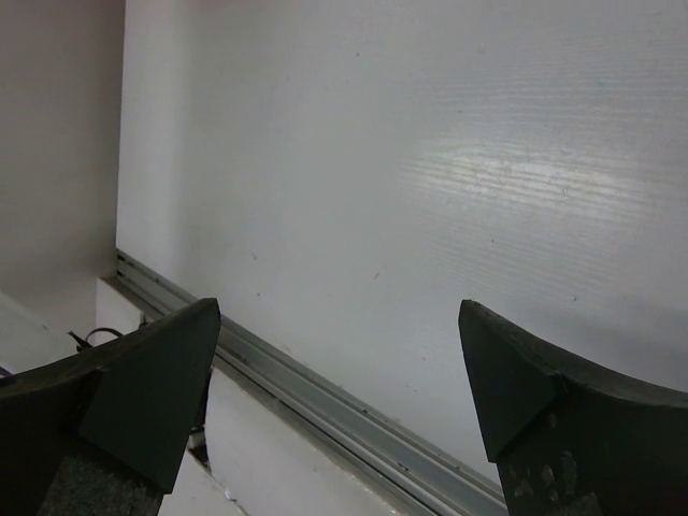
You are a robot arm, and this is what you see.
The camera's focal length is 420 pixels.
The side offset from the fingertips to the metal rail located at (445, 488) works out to 7.4 centimeters right.
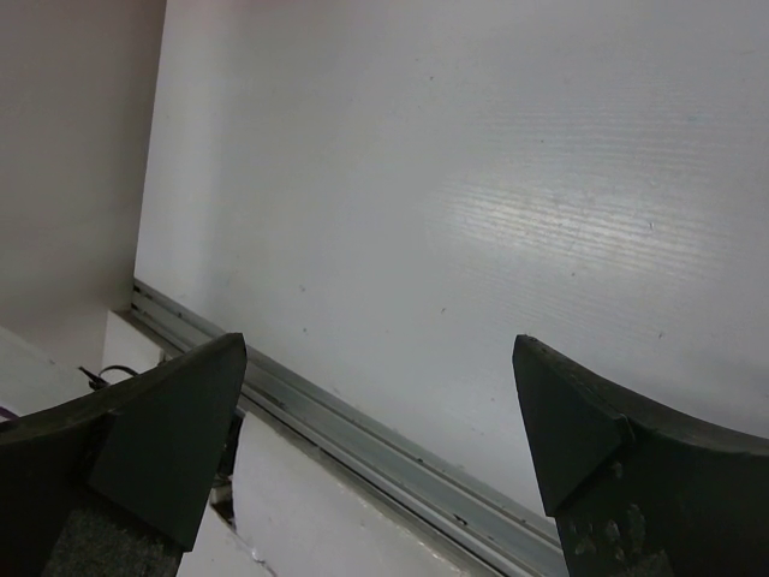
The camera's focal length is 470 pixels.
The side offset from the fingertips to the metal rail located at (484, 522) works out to 7.0 centimeters right.
